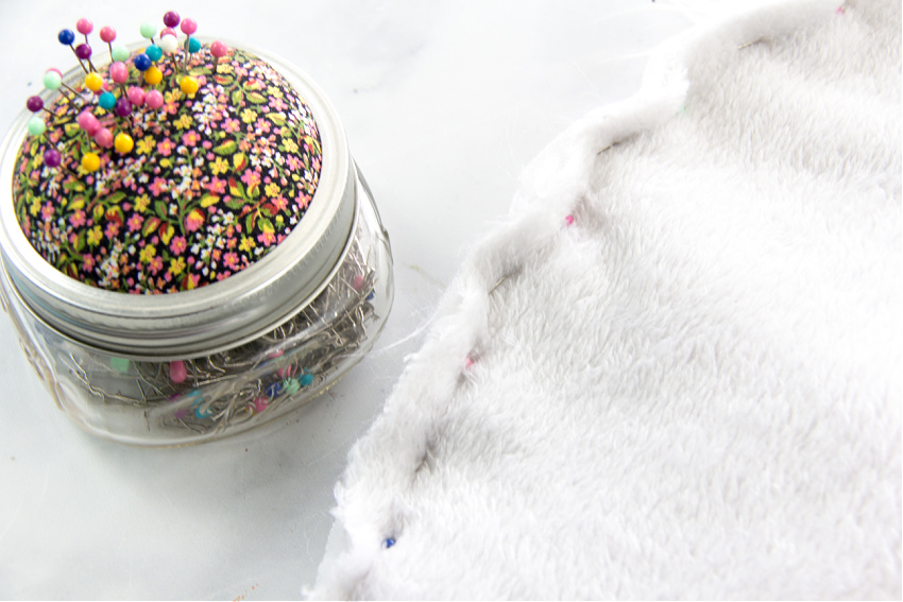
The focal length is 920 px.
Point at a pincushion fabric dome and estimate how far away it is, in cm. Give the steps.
Location: (174, 181)
Opposite edges: (26, 234), (317, 127)
Size in pixels = sqrt((317 - 26)**2 + (234 - 127)**2) = 310 px
Actual size ~ 7.0 cm
Depth = focal length * actual size / size in pixels = 920 * 7.0 / 310 = 20.8 cm
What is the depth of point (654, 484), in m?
0.218
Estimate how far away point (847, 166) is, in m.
0.255
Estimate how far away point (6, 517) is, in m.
0.253
